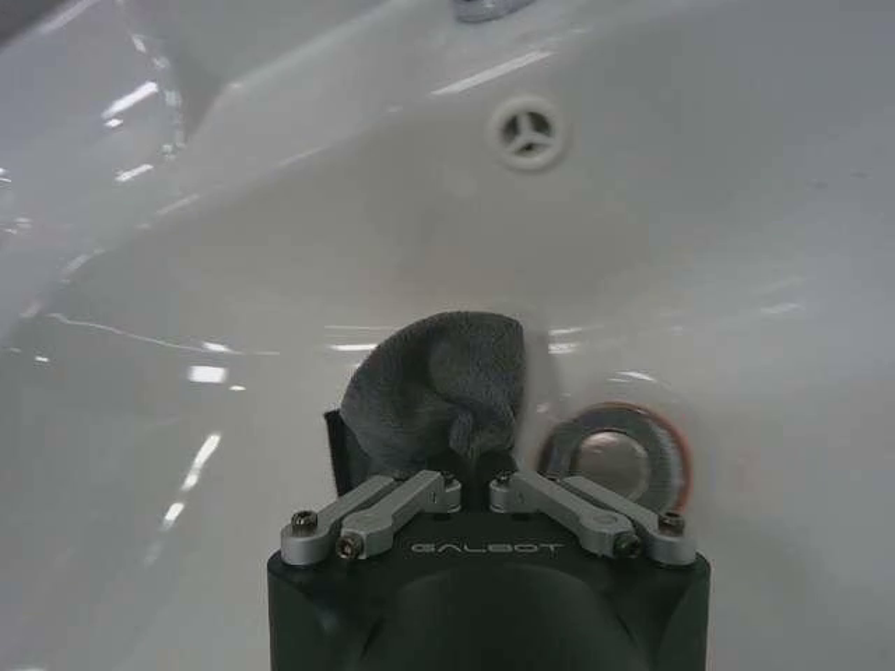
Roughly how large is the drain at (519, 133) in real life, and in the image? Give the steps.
Actual span: about 2.9 cm
Edge pixels: (488, 133), (565, 133)
Span in pixels = 565 - 488 = 77 px
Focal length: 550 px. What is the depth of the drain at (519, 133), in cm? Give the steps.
Depth = focal length * actual span / span in pixels = 550 * 2.9 / 77 = 20.7 cm
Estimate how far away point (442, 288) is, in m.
0.255
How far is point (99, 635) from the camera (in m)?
0.281
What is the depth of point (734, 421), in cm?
21.0
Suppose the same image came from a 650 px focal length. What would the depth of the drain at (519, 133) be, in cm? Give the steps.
Depth = focal length * actual span / span in pixels = 650 * 2.9 / 77 = 24.5 cm
